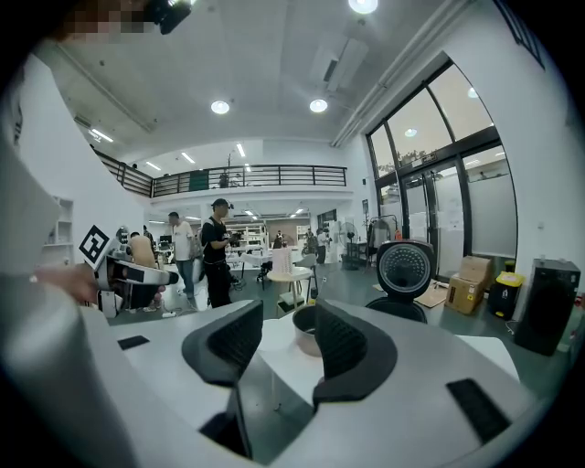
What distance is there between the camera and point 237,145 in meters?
4.50

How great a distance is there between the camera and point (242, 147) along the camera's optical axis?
4.59 m

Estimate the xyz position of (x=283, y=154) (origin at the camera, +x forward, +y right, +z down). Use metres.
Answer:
(4.706, -0.240, -2.870)

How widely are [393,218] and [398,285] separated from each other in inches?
133.04

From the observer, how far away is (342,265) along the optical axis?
437.6 cm

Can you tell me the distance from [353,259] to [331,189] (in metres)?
2.50

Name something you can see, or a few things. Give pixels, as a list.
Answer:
- pot (305, 332)

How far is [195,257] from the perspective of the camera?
2.54 metres

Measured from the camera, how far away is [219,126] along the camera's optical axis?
12.223ft

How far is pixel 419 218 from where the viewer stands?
2516mm

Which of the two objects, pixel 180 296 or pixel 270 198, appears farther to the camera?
pixel 270 198

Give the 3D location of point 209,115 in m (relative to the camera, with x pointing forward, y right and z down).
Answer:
(3.347, -2.646, -3.818)

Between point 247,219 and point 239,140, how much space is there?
3391mm

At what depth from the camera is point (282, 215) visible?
6.53 m

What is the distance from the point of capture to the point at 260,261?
110.50 inches

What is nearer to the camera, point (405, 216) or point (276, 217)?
point (405, 216)

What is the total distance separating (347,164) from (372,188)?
1641 mm

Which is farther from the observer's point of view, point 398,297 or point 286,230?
point 286,230
